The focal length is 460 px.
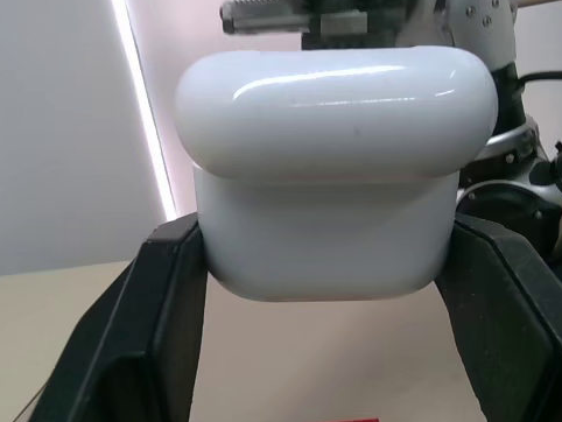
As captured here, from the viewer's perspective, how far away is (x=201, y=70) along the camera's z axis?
72 millimetres

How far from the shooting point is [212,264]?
9.2cm

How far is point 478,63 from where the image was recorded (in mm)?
72

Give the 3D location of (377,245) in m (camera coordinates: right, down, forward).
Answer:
(0.018, 0.007, 0.087)

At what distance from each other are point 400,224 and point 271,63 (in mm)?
37

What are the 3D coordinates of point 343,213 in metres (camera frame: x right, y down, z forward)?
(0.011, 0.001, 0.085)

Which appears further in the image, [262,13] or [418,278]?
[262,13]

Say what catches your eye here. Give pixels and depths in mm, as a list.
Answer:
- case [332,168]: 73 mm

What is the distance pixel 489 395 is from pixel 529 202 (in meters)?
0.27

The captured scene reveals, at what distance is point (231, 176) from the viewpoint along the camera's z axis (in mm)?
76

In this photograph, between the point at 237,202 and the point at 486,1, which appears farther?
the point at 486,1

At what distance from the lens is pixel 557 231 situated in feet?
1.01

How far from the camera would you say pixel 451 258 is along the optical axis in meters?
0.09

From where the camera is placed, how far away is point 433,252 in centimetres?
8.7

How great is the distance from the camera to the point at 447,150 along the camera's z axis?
0.07 m

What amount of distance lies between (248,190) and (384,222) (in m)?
0.03

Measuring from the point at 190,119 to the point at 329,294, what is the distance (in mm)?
45

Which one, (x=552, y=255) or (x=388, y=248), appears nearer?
(x=388, y=248)
